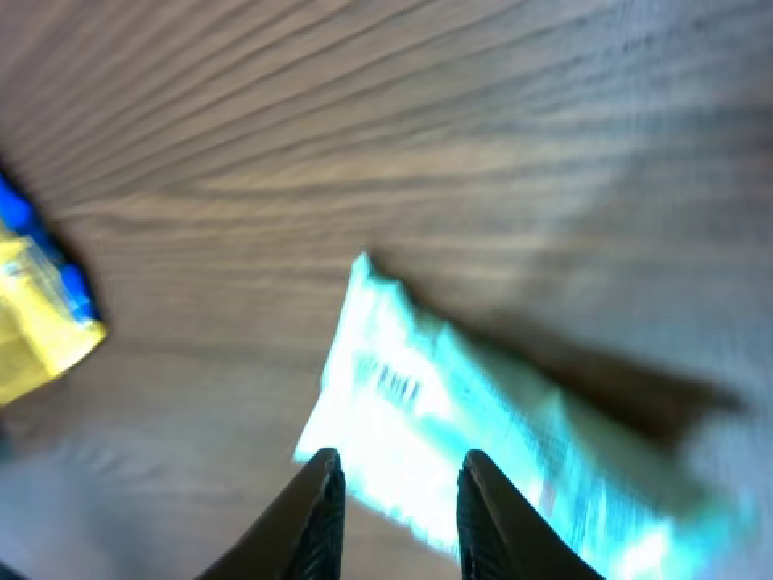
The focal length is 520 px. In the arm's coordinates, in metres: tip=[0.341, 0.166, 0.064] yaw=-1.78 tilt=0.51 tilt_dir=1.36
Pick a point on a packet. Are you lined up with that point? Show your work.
Packet: pixel (429, 395)
Going straight down, the gripper lands at: (522, 313)
Gap right in the picture ≈ -0.020 m
Gap up in the picture ≈ -0.025 m
Picture right, in the arm's axes = (cos(yaw), sin(yaw)) = (cos(-1.78), sin(-1.78)) = (-0.208, -0.978)
Picture up, in the arm's axes = (-sin(yaw), cos(yaw)) = (0.978, -0.208)
Move = gap right * picture right + gap up * picture up = -0.020 * (-0.208, -0.978) + (-0.025) * (0.978, -0.208) = (-0.020, 0.025) m
New position = tip + move = (0.341, 0.166) + (-0.020, 0.025) = (0.321, 0.191) m
Length of the move = sqrt((-0.020)^2 + 0.025^2) = 0.032 m
Lined up (within 0.02 m)? 0.032 >= 0.02, so no
